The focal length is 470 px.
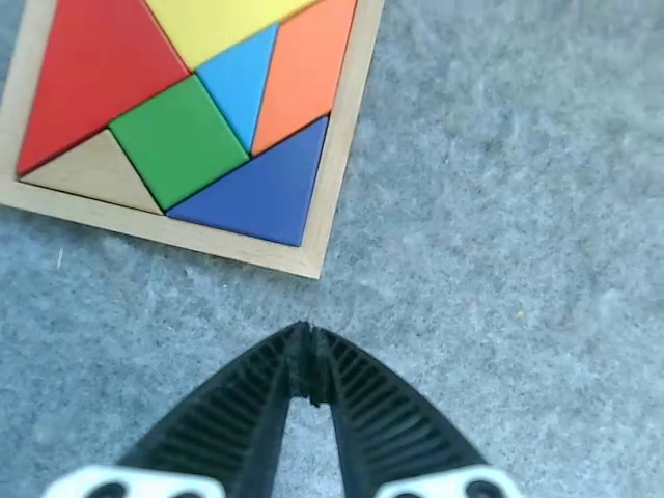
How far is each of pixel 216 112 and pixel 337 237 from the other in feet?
0.20

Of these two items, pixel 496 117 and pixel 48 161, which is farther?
pixel 496 117

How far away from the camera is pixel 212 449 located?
0.270 ft

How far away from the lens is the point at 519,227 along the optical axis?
186 millimetres

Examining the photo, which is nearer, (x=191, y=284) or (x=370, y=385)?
(x=370, y=385)

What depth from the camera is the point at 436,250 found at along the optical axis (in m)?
0.18

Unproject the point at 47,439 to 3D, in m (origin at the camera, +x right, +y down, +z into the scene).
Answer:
(-0.107, 0.068, 0.167)

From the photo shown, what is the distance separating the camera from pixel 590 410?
0.617 feet

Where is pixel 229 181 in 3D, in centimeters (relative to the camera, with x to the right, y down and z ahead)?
(-4.1, -2.4, 16.6)

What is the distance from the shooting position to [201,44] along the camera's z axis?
16.6 cm

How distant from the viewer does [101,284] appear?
6.71 inches

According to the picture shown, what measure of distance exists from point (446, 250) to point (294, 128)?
74mm

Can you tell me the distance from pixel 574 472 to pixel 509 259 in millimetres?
89

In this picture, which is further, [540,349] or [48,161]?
[540,349]

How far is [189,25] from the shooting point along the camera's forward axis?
0.542 ft

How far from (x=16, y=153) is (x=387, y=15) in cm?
14.3

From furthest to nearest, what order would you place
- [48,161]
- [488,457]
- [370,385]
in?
1. [488,457]
2. [48,161]
3. [370,385]

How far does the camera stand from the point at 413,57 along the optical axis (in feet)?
0.60

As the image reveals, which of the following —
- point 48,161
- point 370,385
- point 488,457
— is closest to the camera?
point 370,385

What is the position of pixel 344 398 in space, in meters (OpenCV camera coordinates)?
(0.000, 0.031, 0.097)

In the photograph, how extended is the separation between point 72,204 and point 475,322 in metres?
0.15

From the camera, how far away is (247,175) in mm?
167

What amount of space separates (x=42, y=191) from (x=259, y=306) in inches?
3.32
